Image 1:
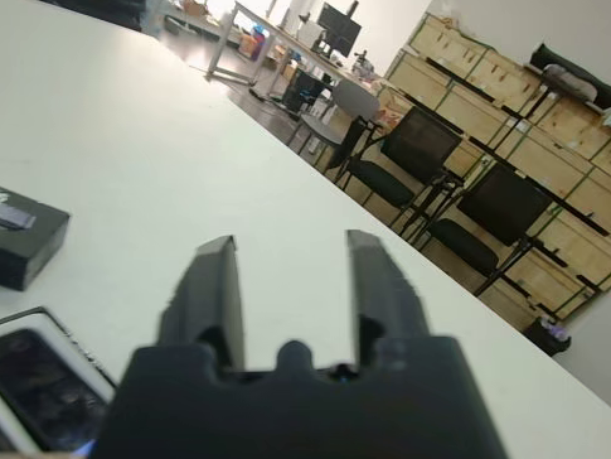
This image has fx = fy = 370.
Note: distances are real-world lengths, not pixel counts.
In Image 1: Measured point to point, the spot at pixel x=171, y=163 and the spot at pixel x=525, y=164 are 2.69 meters apart.
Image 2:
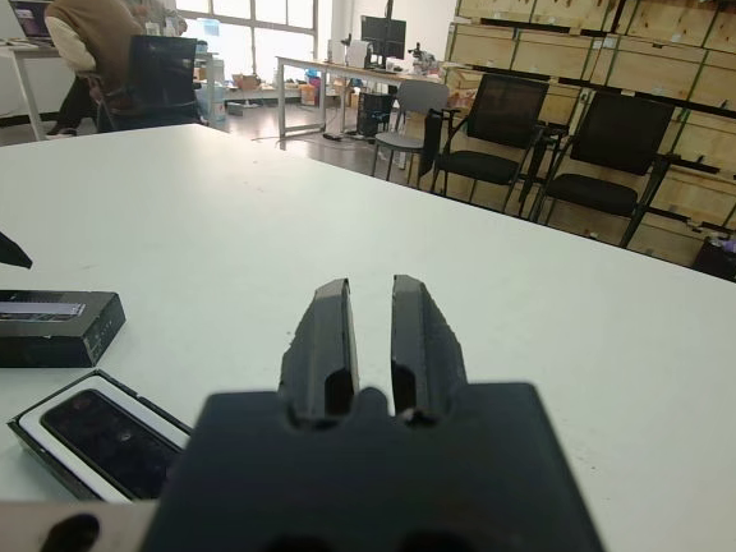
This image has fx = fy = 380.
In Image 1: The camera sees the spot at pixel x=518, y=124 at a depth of 2.65 meters.
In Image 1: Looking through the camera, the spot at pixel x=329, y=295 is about 0.37 meters away.
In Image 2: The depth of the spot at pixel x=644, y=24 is 2.26 meters.
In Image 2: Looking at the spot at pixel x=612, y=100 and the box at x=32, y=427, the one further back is the spot at pixel x=612, y=100.
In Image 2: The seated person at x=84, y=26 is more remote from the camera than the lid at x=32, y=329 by 1.57 meters.
